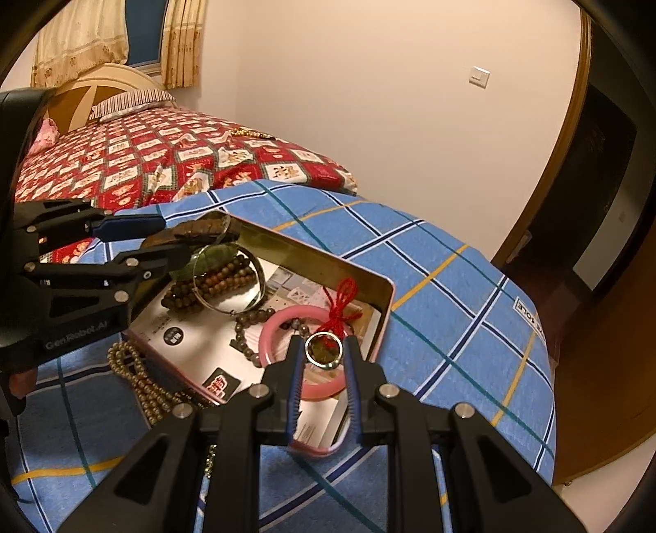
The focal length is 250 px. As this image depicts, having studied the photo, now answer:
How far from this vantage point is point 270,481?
0.394 feet

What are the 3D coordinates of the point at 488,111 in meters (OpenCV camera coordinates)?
(0.747, -0.745, 0.735)

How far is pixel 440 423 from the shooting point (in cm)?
6.3

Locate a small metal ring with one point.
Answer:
(323, 349)

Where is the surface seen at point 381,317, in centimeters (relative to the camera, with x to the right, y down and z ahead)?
(5.0, 3.2, 20.1)

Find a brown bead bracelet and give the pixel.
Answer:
[213,281]

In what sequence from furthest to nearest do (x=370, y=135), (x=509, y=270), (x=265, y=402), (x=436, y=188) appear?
(x=509, y=270) → (x=370, y=135) → (x=436, y=188) → (x=265, y=402)

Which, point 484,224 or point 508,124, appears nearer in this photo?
point 508,124

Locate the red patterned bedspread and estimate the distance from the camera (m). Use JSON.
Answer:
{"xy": [122, 156], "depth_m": 0.464}

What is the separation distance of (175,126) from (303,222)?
2.570 ft

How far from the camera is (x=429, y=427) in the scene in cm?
6.2

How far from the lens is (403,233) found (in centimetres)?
32.4

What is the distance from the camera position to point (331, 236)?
298 millimetres

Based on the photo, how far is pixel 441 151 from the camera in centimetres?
100.1

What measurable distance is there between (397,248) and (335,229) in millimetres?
81

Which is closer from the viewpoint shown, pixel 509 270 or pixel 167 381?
pixel 167 381

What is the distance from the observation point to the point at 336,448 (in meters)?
0.11

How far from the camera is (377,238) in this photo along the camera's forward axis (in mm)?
310

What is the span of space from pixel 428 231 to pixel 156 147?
26.86 inches

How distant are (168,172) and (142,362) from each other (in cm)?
36.1
